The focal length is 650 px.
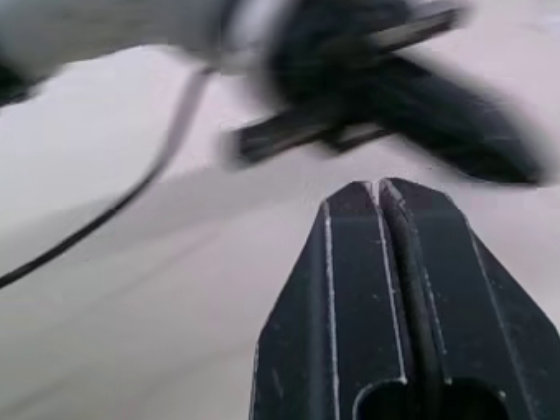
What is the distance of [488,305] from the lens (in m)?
0.067

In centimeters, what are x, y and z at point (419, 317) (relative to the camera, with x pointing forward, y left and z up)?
(6.7, -1.4, -1.1)

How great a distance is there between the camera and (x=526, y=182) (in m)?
0.207

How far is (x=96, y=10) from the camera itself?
0.257 metres

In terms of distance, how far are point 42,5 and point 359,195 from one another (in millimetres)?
208

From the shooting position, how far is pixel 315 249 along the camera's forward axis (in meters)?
0.077

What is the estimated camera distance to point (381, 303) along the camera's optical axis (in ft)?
0.220

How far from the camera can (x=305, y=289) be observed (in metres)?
0.071

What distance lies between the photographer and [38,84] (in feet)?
0.936

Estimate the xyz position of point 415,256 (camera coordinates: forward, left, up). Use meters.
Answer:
(0.073, -0.015, -0.005)

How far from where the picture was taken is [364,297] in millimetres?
68

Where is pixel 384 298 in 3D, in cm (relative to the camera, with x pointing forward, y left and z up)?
(6.8, -1.1, -0.9)

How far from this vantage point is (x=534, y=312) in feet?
0.221
